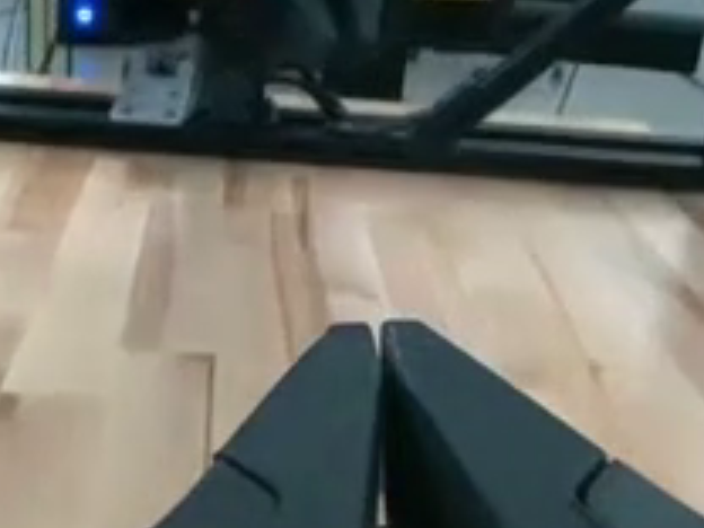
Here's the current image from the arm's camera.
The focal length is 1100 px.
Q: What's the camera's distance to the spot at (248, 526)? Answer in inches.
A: 2.6
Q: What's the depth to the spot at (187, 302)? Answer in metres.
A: 0.550
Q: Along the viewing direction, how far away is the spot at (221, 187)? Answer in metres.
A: 0.706
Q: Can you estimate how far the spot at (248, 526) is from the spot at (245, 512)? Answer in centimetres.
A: 0.2
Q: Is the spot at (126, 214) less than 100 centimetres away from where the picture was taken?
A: yes
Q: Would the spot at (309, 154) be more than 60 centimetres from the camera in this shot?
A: yes
